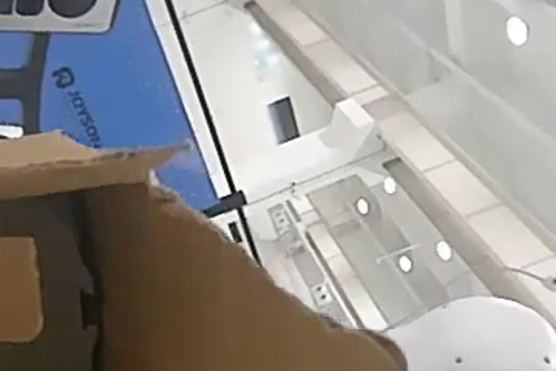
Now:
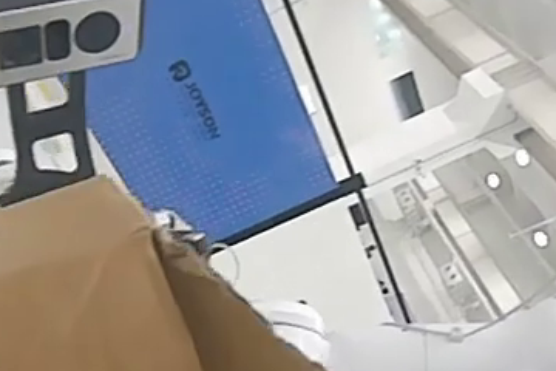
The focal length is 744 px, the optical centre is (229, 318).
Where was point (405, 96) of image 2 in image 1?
[281, 120]
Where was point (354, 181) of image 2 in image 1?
[235, 198]
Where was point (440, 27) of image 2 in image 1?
[317, 56]
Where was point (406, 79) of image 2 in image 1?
[283, 104]
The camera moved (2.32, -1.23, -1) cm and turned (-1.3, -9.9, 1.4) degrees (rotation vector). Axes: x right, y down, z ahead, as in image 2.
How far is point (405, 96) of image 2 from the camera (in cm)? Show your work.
In image 1: (281, 120)
Lens distortion: small
With the camera's turn undone = (281, 120) rotated by (1.3, 9.9, -1.4) degrees = (409, 93)
Disparity in x = 409 − 405 = 4 px, too small to triangulate
Estimated depth ≈ 655.6 cm
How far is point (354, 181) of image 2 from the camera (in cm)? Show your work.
In image 1: (235, 198)
Lens distortion: small
With the camera's turn undone = (235, 198) rotated by (1.3, 9.9, -1.4) degrees = (362, 177)
Disparity in x = 362 − 354 = 8 px, too small to triangulate
Estimated depth ≈ 345.0 cm
